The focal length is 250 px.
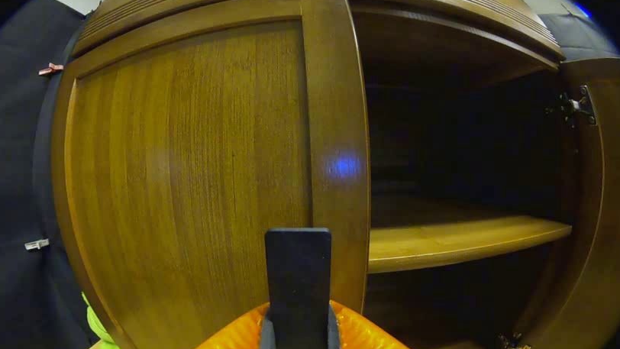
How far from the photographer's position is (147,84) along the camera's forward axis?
0.434 ft

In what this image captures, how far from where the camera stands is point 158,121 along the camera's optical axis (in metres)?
0.136

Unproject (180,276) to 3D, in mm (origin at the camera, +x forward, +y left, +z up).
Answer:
(145, 94, -83)

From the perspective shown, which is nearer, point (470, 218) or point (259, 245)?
point (259, 245)

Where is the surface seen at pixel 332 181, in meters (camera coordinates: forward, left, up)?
(0.140, -0.013, -0.004)

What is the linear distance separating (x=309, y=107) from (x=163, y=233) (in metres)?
0.135

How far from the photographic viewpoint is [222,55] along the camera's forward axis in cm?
13.3

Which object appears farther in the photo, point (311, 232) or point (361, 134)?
point (361, 134)

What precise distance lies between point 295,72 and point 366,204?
0.326 feet

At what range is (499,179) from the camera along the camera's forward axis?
299 mm

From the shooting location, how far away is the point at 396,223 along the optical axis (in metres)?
0.235

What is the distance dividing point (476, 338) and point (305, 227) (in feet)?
1.445

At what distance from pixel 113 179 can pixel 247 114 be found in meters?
0.115

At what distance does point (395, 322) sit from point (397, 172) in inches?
14.12

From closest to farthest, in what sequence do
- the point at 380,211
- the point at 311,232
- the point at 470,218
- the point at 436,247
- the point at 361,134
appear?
the point at 311,232 → the point at 361,134 → the point at 436,247 → the point at 470,218 → the point at 380,211

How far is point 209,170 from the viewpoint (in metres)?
0.140

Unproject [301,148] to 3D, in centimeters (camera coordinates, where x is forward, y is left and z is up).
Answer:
(14.0, 0.5, 1.7)

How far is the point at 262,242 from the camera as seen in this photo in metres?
0.144

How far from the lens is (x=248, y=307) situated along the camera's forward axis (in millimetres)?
149

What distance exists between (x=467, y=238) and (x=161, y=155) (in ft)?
0.808

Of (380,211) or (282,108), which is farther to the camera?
(380,211)

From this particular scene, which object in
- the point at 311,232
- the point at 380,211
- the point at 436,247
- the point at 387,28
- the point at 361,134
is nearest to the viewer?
the point at 311,232

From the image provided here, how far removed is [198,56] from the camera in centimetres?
13.2
